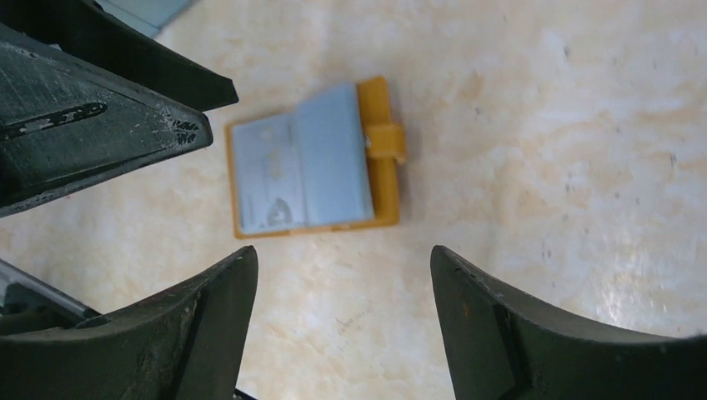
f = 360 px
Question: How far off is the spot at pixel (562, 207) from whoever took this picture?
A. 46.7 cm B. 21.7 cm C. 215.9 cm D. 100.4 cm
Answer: B. 21.7 cm

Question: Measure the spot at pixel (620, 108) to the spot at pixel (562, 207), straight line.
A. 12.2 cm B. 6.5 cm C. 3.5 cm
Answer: B. 6.5 cm

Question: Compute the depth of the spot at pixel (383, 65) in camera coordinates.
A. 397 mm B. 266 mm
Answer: B. 266 mm

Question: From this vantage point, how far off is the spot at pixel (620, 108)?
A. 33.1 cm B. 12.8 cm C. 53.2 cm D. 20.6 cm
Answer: D. 20.6 cm

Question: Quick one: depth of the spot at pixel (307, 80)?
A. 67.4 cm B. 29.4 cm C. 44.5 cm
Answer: B. 29.4 cm

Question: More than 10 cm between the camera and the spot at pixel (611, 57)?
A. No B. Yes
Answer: B. Yes

